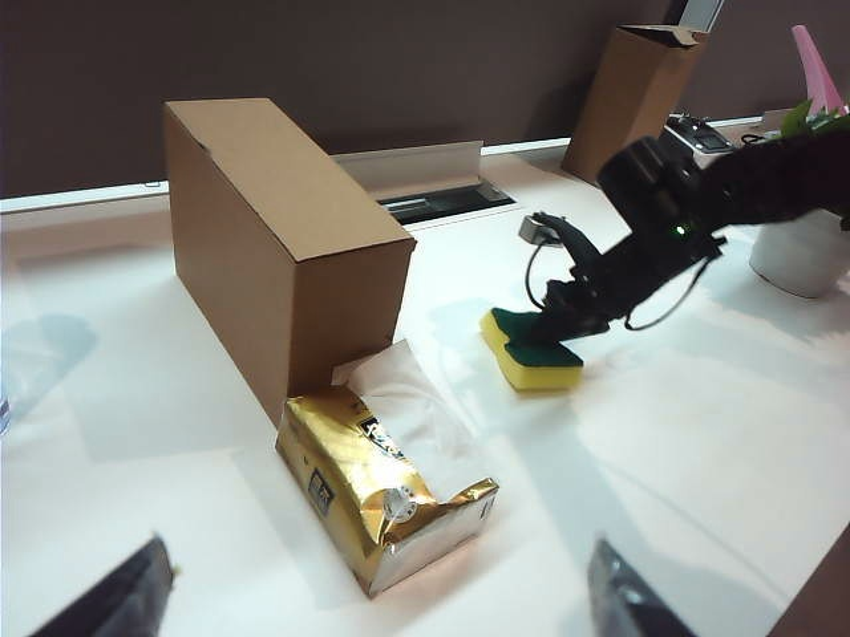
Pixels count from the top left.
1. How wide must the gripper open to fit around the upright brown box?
Looks like 25.8 centimeters.
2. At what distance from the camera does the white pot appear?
I'd estimate 84.8 centimeters.
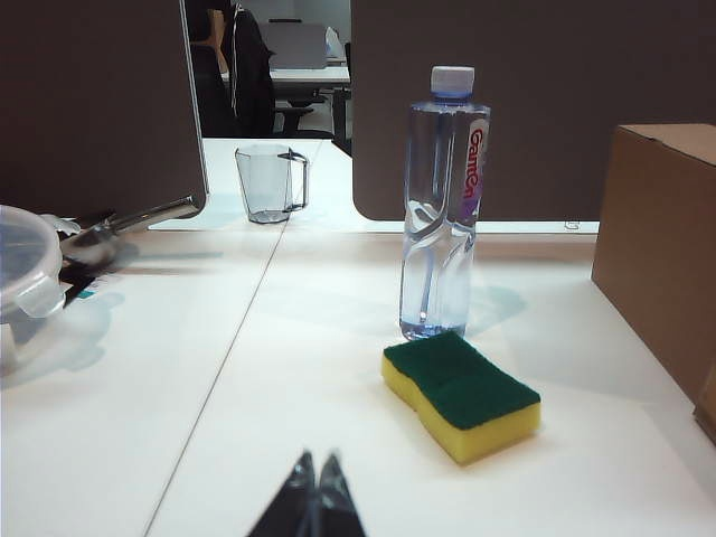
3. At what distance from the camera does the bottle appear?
I'd estimate 40.1 centimeters.
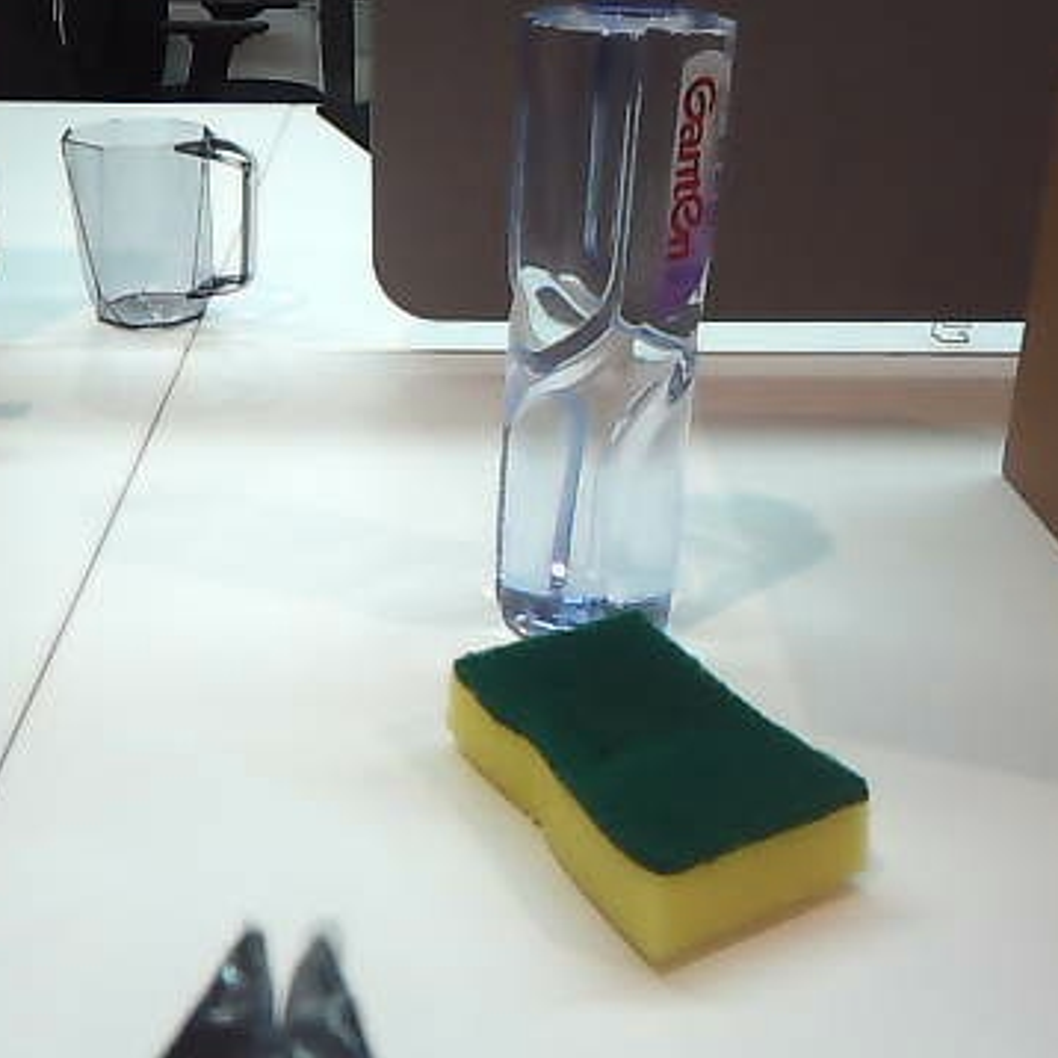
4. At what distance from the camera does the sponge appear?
I'd estimate 35.0 centimeters.
